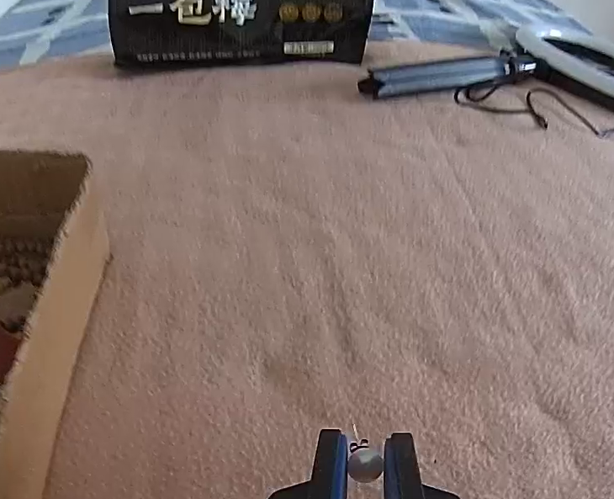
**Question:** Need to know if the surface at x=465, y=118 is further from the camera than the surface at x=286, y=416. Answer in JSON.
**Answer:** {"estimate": true}

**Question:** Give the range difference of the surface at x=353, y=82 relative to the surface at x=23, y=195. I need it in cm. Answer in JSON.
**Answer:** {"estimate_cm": 18.9}

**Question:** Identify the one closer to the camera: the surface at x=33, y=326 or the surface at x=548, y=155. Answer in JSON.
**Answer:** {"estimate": "surface at x=33, y=326"}

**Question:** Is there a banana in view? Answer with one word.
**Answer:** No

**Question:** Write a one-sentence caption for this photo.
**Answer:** A wrist camera looks over a pinkish-brown fabric surface with a cardboard box on the left, a black package at the back and a small pearl-like ball at the gripper.

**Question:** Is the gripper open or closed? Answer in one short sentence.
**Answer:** The gripper is closed around a small, round, pearl-like object.

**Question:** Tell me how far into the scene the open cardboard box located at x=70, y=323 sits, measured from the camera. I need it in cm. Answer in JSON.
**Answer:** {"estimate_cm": 21.2}

